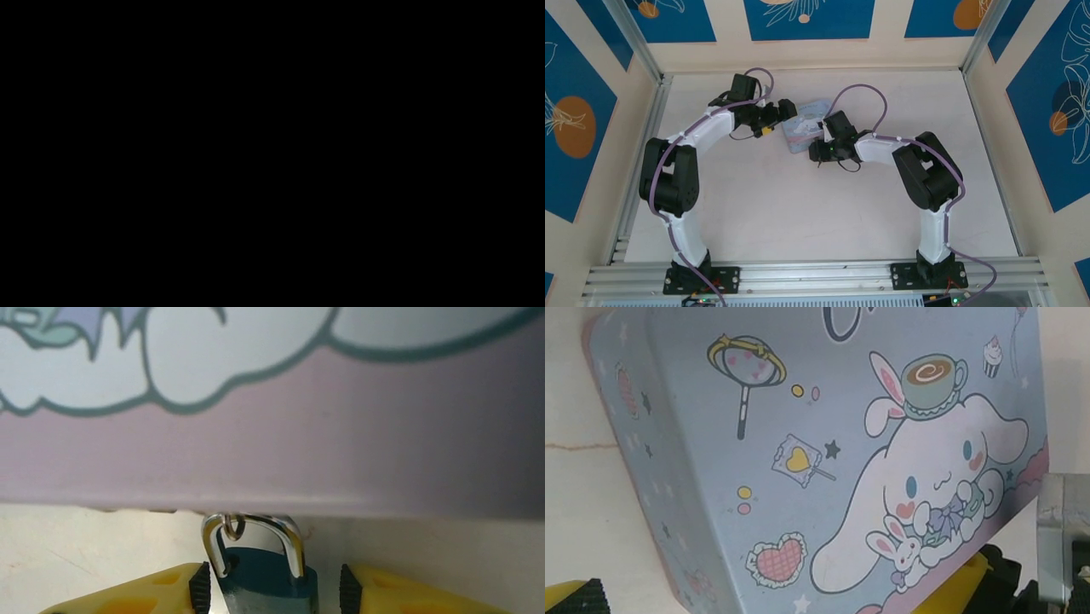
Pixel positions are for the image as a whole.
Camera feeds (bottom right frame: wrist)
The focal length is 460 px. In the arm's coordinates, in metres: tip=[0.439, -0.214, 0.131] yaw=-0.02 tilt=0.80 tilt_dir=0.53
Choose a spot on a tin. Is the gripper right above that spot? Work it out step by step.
Tin: at (837, 445)
Where the gripper would land: (742, 559)
Offset right in the picture ≈ 0.031 m
Offset up in the picture ≈ 0.028 m
Picture right, in the arm's axes = (cos(yaw), sin(yaw)) = (cos(-0.02), sin(-0.02)) = (1.000, -0.020)
Picture up, in the arm's axes = (-sin(yaw), cos(yaw)) = (0.020, 1.000)
Move = offset right · picture right + offset up · picture up = 0.031 · (1.000, -0.020) + 0.028 · (0.020, 1.000) = (0.032, 0.027) m
New position = tip + move = (0.439, -0.214) + (0.032, 0.027) = (0.471, -0.187) m
Length of the move = √(0.032² + 0.027²) = 0.042 m
Lined up (within 0.02 m)? 0.042 ≥ 0.02, so no
